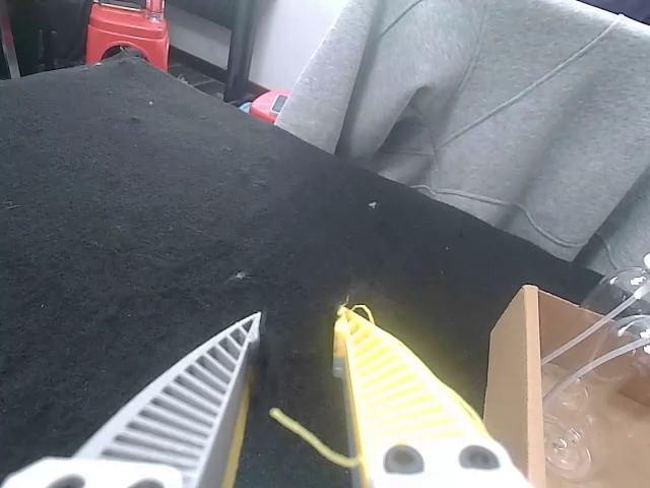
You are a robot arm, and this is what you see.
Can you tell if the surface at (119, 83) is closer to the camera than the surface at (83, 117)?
No
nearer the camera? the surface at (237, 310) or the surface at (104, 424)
Looks like the surface at (104, 424).
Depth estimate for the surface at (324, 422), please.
Looks like 9.9 inches.
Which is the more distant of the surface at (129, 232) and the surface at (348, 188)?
The surface at (348, 188), it's more distant.
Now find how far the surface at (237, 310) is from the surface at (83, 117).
roughly 10.7 inches
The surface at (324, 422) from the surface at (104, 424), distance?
They're about 4.4 inches apart.
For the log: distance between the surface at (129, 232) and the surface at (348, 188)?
Roughly 8.7 inches.
